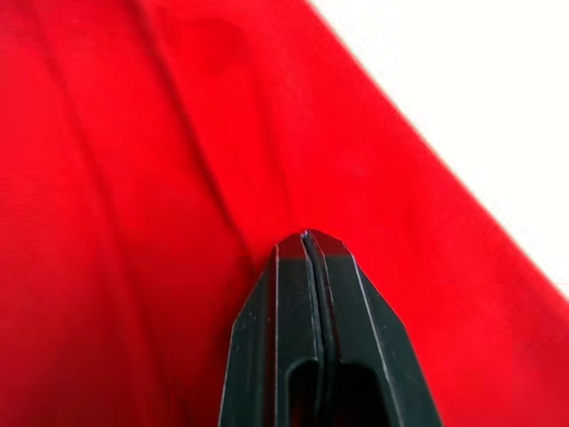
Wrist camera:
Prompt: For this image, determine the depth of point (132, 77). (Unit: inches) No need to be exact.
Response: 4

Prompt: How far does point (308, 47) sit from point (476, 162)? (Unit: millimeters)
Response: 70

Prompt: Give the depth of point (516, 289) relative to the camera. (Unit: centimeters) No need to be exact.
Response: 9

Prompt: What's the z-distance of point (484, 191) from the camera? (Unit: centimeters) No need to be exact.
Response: 11

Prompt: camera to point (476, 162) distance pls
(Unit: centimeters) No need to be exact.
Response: 12

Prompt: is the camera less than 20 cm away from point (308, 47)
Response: yes

